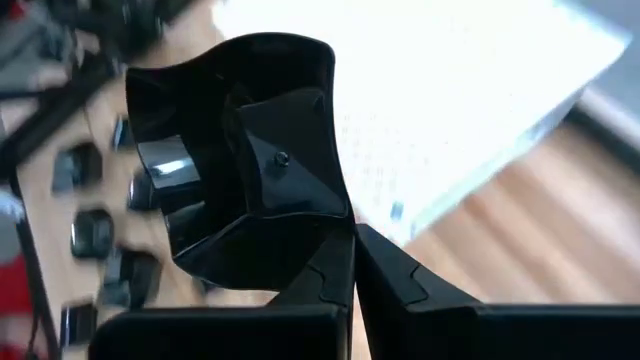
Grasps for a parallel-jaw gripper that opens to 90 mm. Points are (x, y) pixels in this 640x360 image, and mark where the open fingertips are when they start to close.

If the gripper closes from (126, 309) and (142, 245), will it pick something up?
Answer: Yes

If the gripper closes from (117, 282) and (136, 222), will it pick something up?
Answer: No

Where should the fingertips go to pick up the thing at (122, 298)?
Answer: [[128, 308], [136, 244]]

